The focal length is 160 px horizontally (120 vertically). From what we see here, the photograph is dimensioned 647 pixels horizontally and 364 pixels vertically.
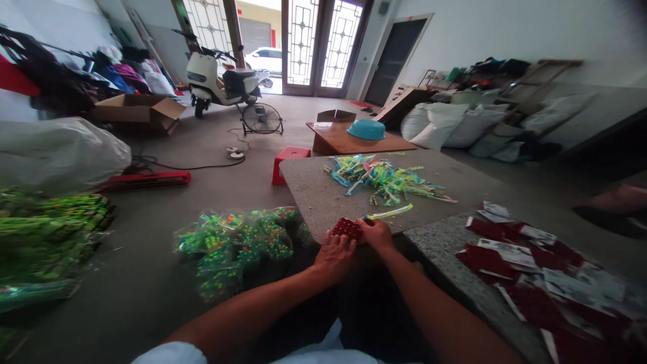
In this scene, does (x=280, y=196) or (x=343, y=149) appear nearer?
(x=343, y=149)

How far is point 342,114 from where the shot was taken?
70.39 inches

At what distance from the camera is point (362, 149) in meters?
1.130

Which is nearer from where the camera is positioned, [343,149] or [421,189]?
[421,189]

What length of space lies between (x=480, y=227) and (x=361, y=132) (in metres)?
1.068

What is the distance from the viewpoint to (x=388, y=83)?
458.9 cm

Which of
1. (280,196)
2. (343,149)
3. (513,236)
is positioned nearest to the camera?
(513,236)

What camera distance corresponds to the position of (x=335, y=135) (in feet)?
4.003

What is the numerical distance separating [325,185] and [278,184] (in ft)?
2.376

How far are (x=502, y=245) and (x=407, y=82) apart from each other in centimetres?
747.7

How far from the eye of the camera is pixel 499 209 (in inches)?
28.96

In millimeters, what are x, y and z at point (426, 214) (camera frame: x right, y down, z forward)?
(454, 164, 659)

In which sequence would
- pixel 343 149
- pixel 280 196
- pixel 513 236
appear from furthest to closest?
pixel 280 196 → pixel 343 149 → pixel 513 236

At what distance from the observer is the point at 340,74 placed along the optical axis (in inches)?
183.66

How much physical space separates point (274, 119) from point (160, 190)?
5.237 feet

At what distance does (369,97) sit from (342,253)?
6.655m

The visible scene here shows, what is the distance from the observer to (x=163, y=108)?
1626 mm

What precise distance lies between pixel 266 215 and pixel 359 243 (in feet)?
1.839

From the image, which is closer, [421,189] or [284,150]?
[421,189]

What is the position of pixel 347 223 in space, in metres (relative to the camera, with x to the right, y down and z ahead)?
(0.109, 0.182, 0.556)

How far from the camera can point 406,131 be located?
2754 mm

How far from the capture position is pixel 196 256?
2.308 ft

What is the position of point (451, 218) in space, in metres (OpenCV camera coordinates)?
(0.566, 0.189, 0.667)
